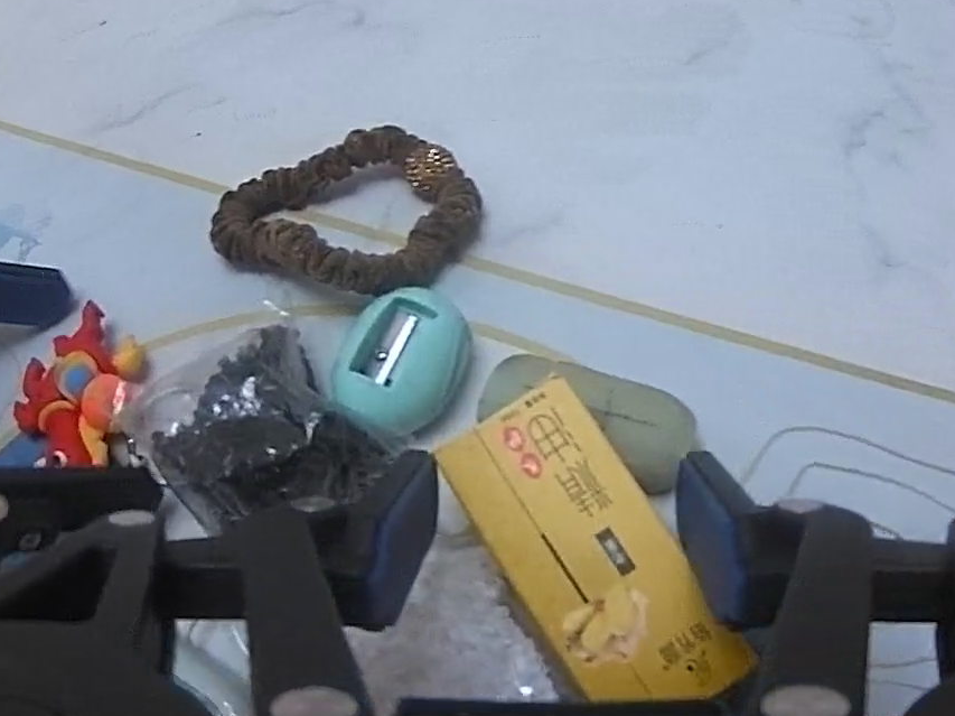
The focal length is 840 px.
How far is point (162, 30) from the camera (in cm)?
29.9
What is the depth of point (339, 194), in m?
0.25
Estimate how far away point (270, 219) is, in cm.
24.2
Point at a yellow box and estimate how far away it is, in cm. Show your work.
Pixel: (571, 529)
Edges: (527, 606), (658, 516)
Apparent size = √((658 - 527)² + (606 - 516)²) = 159 px
True size ≈ 3.0 cm
Depth = focal length · true size / apparent size = 840 · 3.0 / 159 = 15.8 cm
